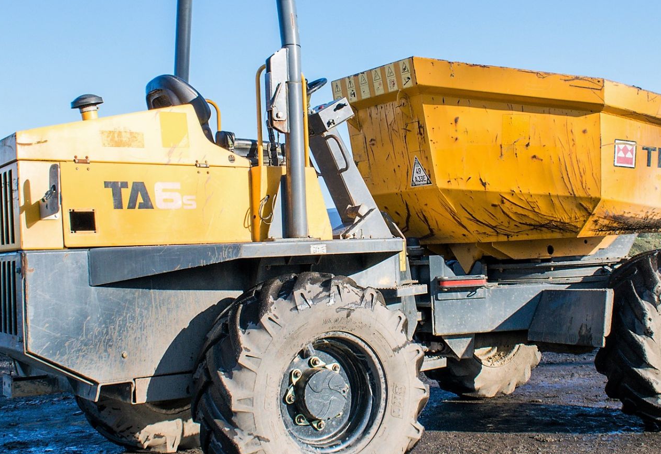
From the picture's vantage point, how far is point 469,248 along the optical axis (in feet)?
21.4

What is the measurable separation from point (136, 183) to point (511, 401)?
423cm

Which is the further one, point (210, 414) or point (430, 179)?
point (430, 179)

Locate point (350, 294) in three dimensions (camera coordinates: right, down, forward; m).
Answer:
(0.11, 0.36, 4.32)

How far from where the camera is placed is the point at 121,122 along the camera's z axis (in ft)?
13.7

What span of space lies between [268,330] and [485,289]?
2208mm

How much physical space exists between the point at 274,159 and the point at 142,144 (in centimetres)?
79

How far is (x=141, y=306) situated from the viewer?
4.20m

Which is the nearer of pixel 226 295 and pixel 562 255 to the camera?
pixel 226 295

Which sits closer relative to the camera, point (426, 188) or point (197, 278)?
point (197, 278)

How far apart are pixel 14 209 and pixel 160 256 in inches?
28.6

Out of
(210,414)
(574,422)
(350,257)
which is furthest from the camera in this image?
(574,422)

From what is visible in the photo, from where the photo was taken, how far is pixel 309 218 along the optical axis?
4.66m

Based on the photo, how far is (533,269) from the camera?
6.55 metres

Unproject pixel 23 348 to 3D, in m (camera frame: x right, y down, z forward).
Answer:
(-1.43, 0.57, 3.90)

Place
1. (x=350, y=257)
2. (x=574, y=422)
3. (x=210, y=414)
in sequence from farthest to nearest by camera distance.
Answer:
(x=574, y=422)
(x=350, y=257)
(x=210, y=414)

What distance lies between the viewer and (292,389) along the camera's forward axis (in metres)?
4.28

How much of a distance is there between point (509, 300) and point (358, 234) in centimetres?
147

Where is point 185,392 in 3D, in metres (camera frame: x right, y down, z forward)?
(-0.77, 0.87, 4.37)

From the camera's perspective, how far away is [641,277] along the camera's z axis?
5.87 meters

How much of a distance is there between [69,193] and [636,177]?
169 inches

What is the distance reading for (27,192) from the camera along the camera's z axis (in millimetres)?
3971

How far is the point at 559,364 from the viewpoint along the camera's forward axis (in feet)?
30.6
